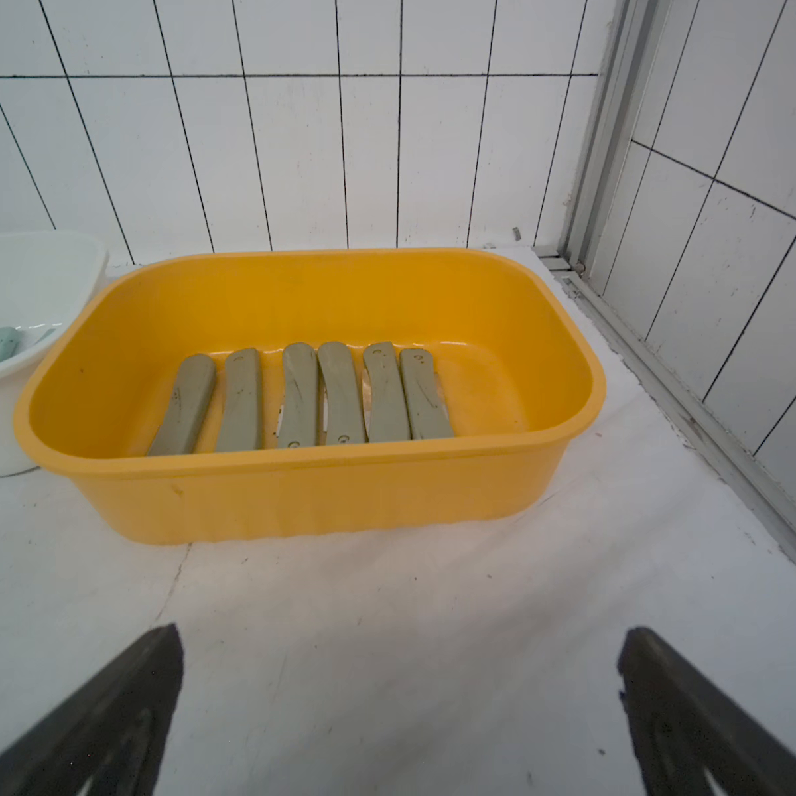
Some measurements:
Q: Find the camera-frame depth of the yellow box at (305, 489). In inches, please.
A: 6.9
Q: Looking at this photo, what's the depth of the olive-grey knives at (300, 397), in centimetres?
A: 25.6
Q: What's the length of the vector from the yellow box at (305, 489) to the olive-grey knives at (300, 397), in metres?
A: 0.089
